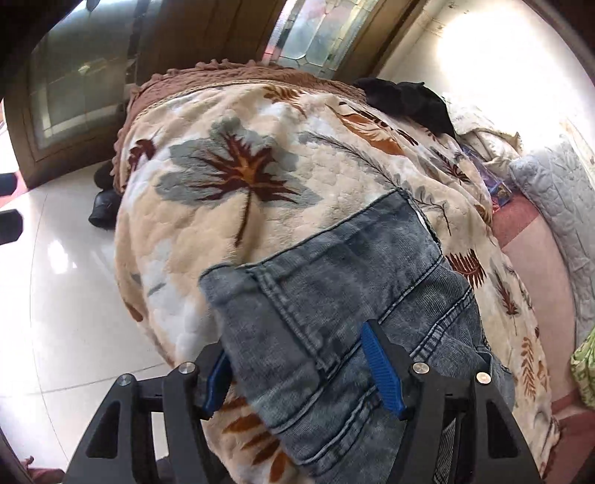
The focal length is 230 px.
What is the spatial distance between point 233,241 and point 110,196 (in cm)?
62.9

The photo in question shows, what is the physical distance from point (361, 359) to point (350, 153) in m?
0.249

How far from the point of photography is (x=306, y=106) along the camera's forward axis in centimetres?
27.9

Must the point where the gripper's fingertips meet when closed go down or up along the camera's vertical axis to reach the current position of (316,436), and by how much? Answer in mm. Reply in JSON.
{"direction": "down", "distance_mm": 36}

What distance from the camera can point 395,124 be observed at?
0.466 m

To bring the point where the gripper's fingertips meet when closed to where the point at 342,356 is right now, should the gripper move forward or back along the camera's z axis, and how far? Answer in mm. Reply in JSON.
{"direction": "back", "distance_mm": 29}

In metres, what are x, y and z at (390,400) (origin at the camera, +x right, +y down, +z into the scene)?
(0.031, 0.047, 0.064)

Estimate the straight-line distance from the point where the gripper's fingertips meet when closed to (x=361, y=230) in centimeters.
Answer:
7.3

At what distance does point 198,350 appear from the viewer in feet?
0.384

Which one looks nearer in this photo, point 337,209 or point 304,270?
point 304,270

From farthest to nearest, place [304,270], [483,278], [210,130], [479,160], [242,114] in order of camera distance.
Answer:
[479,160] → [483,278] → [242,114] → [210,130] → [304,270]

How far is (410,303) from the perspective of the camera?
0.135m

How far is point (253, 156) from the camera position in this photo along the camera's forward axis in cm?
16.9

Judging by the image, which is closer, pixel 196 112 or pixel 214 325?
pixel 214 325

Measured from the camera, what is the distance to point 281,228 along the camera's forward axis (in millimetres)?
161

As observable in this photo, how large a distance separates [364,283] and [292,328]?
2.18 inches

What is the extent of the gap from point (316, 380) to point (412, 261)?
0.103 metres

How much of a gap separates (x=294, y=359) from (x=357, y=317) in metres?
0.045

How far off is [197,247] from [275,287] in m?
0.066

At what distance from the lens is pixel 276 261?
0.118m

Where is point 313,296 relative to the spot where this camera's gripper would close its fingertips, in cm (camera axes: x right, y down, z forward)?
(0.5, -2.0, -1.6)

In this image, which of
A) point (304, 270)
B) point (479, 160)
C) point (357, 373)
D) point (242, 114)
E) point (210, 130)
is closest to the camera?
point (357, 373)

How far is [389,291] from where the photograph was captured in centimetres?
13.4

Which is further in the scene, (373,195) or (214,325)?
(373,195)

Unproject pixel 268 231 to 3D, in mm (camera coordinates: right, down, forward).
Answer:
(-23, -22, 156)

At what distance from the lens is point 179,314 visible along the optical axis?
12.3 centimetres

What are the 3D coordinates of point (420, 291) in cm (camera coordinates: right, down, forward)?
(8.0, 1.9, 13.9)
